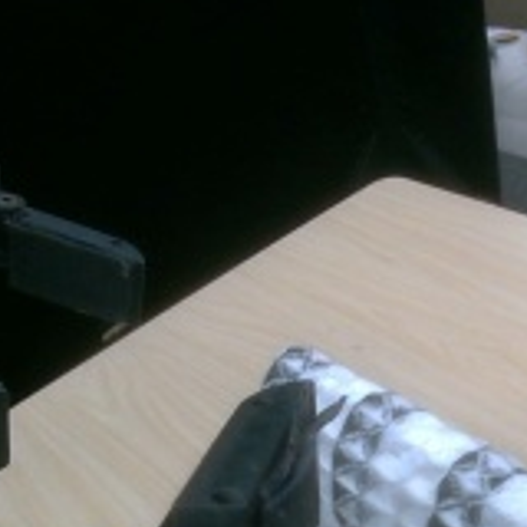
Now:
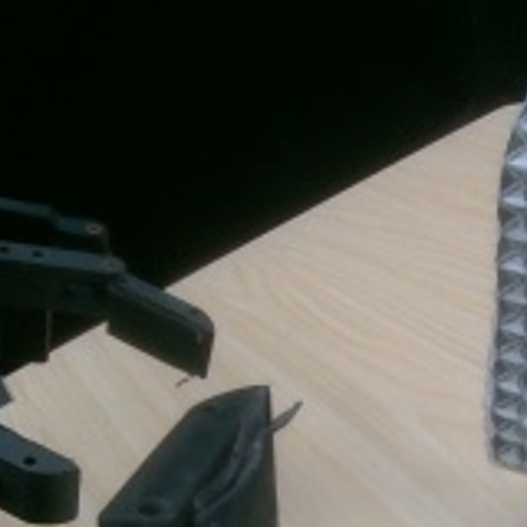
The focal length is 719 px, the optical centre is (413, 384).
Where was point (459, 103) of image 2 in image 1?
[362, 136]
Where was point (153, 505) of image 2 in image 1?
on the gripper
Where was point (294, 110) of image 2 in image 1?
[189, 155]
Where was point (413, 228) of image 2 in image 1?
[279, 326]
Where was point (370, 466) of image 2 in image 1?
out of view
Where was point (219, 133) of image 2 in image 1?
[109, 185]
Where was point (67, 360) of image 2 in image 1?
out of view
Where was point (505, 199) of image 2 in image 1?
hidden
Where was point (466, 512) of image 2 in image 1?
out of view
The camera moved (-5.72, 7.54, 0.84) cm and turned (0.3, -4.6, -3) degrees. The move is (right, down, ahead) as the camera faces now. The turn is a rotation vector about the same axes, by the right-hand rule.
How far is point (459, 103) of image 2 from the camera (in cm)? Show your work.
Match in image 1: (362, 136)
Lens distortion: small
Without the rotation = (362, 136) rotated by (-0.3, 4.6, 3) degrees = (433, 140)
Shift in y = 140 - 103 = 37 px
Pixels from centre = 140 - 384 = -244 px
Depth = (focal length * move down - pixels from centre * move ahead) / shift = (719 * 7.54 - (-244) * 0.84) / 37 = (5421.26 - (-204.96)) / 37 = 5626.22 / 37 = 152.1 cm
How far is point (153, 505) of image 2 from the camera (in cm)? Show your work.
Match in image 1: it moves with the camera, so can't triangulate
Estimated depth: about 6.9 cm
